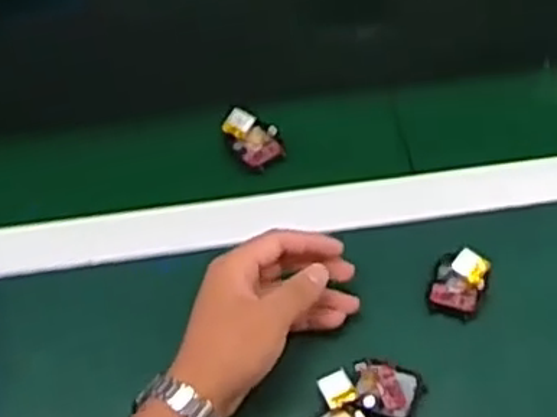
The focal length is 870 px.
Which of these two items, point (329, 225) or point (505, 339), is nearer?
point (505, 339)

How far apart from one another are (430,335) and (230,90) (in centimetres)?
39.7

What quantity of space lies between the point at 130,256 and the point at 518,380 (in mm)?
278

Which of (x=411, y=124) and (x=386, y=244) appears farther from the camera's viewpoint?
(x=411, y=124)

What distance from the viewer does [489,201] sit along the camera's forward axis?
61.4 centimetres

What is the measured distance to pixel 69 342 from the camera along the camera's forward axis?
1.924 feet

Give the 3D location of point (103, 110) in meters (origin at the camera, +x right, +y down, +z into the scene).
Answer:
(-0.165, -0.092, 0.830)

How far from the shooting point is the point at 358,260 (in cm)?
59.3

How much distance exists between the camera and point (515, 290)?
0.576m

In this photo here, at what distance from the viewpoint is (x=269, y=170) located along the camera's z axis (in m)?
0.662

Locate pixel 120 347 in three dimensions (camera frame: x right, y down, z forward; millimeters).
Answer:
(-107, 94, 589)

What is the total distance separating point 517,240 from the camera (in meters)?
0.592

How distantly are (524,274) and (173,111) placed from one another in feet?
1.339

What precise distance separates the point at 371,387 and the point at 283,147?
8.32 inches

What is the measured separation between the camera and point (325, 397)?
1.757 feet

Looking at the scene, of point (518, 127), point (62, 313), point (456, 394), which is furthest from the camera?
point (518, 127)

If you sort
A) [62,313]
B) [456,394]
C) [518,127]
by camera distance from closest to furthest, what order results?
[456,394] < [62,313] < [518,127]

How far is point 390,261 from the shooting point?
0.593 metres

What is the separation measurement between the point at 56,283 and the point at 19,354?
0.180 ft

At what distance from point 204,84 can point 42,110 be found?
0.156 metres

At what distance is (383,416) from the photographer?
531mm

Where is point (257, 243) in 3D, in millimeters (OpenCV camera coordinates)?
(-13, 22, 541)

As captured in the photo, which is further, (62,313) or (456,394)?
(62,313)
